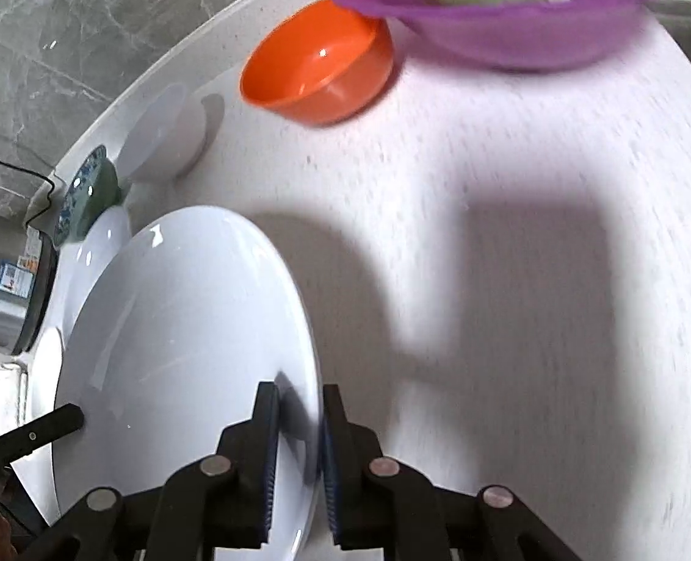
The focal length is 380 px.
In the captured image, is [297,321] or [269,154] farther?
[269,154]

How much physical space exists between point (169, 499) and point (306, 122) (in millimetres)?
216

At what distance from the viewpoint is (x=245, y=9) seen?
271mm

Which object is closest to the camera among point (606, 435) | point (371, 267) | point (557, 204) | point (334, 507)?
point (334, 507)

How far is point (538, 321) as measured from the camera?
13.7cm

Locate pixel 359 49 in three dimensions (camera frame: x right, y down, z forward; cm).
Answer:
(1.5, -16.3, 22.8)

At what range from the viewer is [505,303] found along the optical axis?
14.6 centimetres

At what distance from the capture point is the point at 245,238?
0.15 metres

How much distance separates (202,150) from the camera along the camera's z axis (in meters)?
0.31

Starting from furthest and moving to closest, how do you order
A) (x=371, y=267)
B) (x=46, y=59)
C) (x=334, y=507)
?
(x=46, y=59) → (x=371, y=267) → (x=334, y=507)

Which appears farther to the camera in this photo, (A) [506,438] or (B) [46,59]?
(B) [46,59]

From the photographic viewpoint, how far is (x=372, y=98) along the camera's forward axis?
222 mm

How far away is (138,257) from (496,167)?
20.3 cm

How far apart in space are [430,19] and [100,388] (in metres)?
0.27

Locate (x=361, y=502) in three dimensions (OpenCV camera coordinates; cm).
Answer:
(0.5, 4.7, 7.0)

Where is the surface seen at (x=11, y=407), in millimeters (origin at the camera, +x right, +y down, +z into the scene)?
(-571, 216, 427)

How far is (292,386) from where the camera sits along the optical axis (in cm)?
12.0

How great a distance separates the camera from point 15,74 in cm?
28.8

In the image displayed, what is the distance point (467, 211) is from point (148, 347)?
0.19 metres

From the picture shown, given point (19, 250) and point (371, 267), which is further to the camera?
point (19, 250)

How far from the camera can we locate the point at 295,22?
0.729 ft

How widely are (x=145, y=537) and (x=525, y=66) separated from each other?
0.23 metres

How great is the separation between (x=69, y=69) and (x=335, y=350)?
46.0 centimetres
